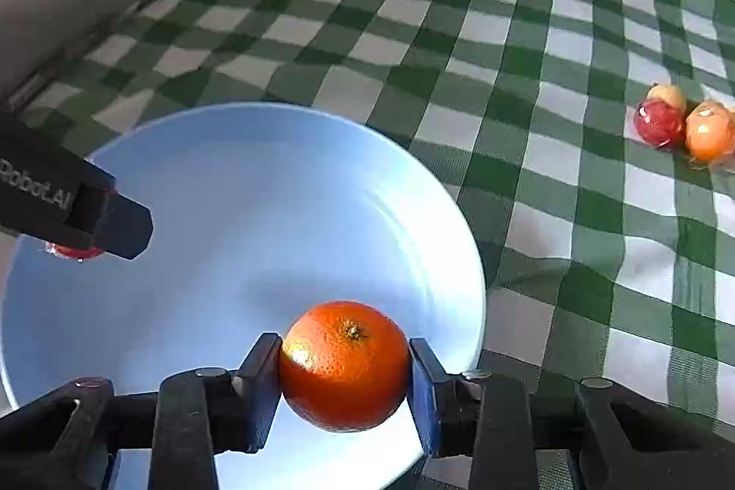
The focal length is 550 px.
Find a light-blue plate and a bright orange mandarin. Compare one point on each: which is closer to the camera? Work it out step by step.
Light-blue plate: at (280, 208), depth ≈ 24.9 cm
Bright orange mandarin: at (345, 369), depth ≈ 12.3 cm
Depths: 12.3 < 24.9
Closer: bright orange mandarin
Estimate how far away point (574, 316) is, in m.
0.220
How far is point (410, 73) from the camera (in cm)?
32.3
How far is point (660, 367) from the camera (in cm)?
20.4
